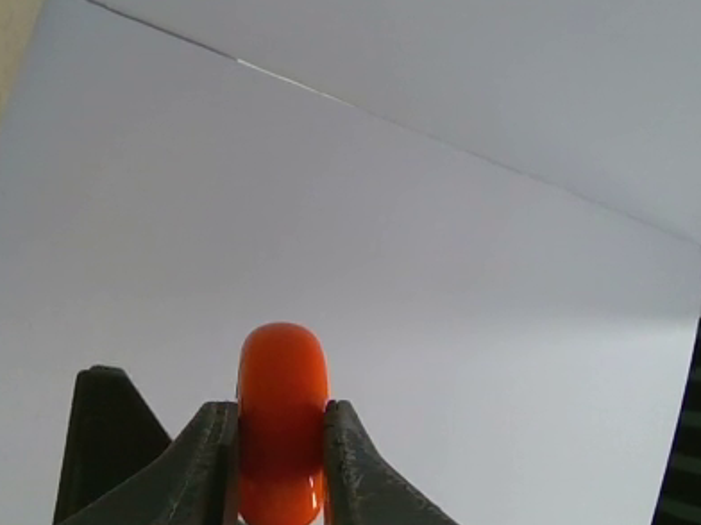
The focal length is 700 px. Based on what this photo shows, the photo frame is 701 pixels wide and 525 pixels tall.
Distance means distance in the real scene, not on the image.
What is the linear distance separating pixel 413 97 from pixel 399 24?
0.133 meters

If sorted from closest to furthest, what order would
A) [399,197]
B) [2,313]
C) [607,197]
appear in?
1. [2,313]
2. [399,197]
3. [607,197]

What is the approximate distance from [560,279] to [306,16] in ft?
1.560

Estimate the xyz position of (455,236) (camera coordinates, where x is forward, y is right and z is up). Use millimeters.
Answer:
(872, 128, 31)

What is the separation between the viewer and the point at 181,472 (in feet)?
0.319

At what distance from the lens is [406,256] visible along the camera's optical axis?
84.2 cm

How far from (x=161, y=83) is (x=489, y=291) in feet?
1.514

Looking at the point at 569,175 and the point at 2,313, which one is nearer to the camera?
the point at 2,313

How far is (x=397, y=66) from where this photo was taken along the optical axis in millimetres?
738

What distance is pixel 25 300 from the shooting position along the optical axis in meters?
0.669

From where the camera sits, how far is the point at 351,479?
96 millimetres

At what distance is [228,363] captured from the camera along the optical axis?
0.738m

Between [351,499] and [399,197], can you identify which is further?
[399,197]

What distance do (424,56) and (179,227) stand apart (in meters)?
0.308

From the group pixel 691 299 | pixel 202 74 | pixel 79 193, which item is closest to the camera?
pixel 79 193

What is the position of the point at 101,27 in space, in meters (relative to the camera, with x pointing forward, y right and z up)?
(0.743, -0.268, 0.252)

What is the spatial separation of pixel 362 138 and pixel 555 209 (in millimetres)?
282

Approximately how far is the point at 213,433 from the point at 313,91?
74.8 cm

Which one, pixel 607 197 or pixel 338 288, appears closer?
pixel 338 288

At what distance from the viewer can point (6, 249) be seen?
0.669 m

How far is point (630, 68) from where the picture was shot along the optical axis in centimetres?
65.0

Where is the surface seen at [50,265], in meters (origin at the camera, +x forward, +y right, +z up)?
(0.683, -0.300, -0.003)

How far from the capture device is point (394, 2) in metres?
0.632
